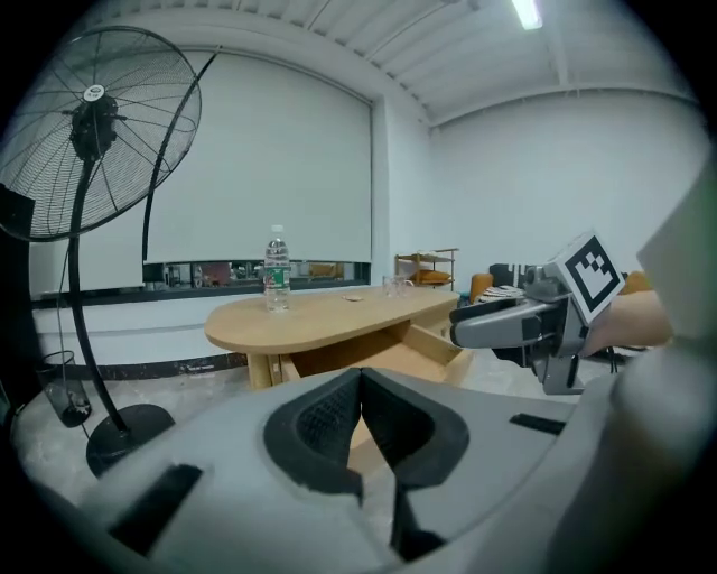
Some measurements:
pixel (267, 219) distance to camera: 1042 mm
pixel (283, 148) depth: 1024 mm
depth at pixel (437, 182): 2036 mm
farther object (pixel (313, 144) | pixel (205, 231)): pixel (313, 144)
